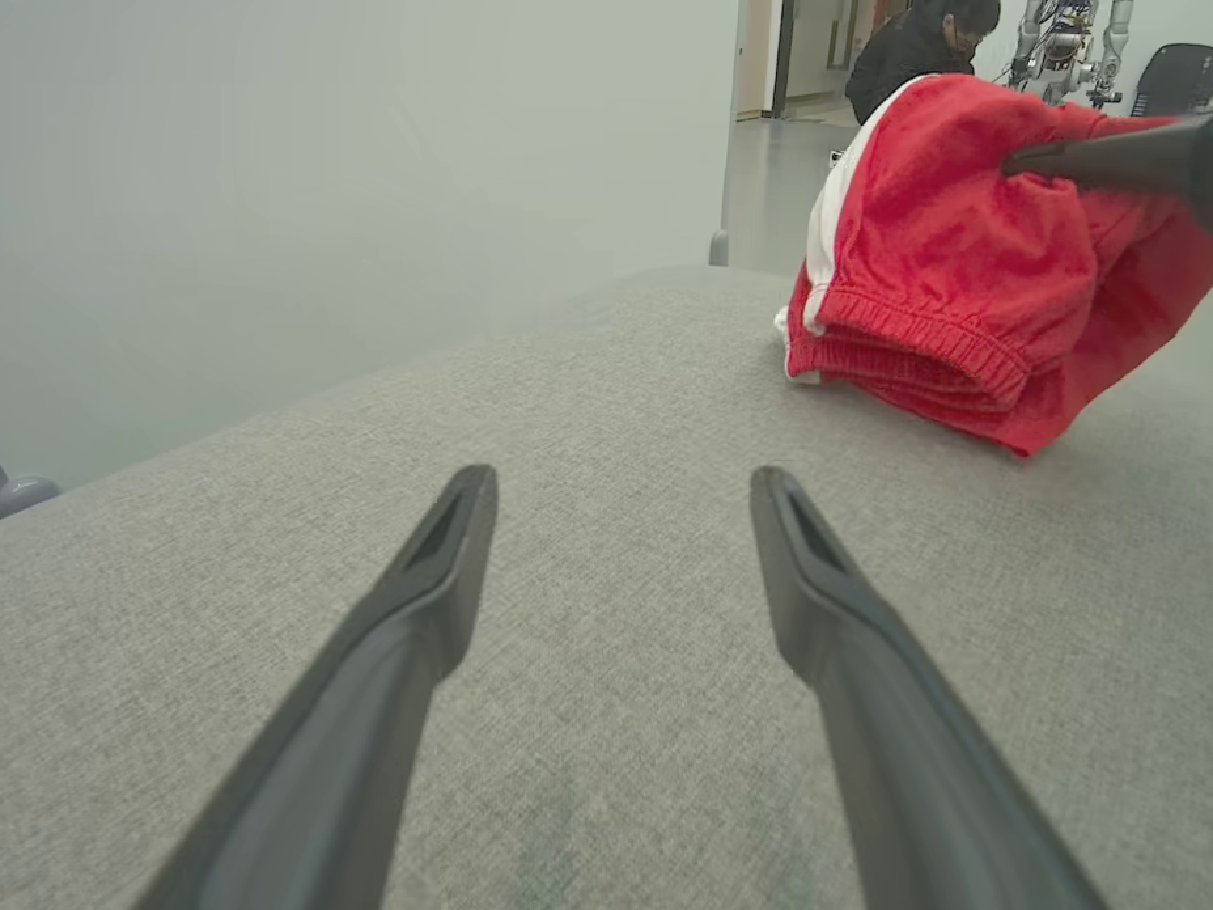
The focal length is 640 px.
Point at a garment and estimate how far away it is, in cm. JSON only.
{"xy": [971, 276], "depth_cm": 26.5}
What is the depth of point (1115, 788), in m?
0.152
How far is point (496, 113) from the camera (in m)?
0.699
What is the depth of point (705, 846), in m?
0.138
